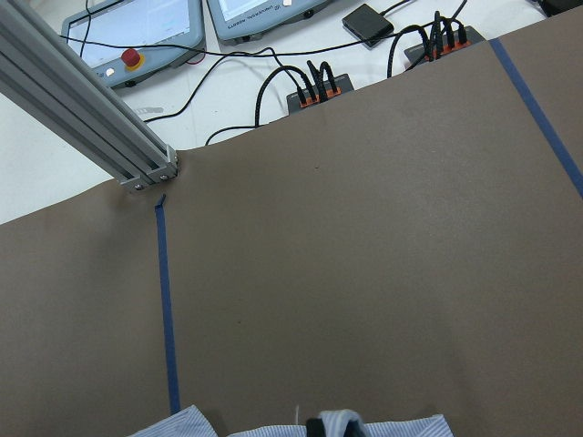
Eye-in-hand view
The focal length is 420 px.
distance camera to the surface at (207, 35): 737 mm.
Euclidean the surface at (506, 63)–the surface at (455, 247): 206 mm.
the surface at (141, 150) / the surface at (238, 394) distance: 263 mm.
the surface at (14, 180) compared to the surface at (455, 247), nearer: The surface at (455, 247).
the surface at (141, 150) depth (from camera): 444 mm.
deeper object, the surface at (506, 63) vs the surface at (59, 168): The surface at (59, 168).
estimated depth of the surface at (238, 394): 371 mm.
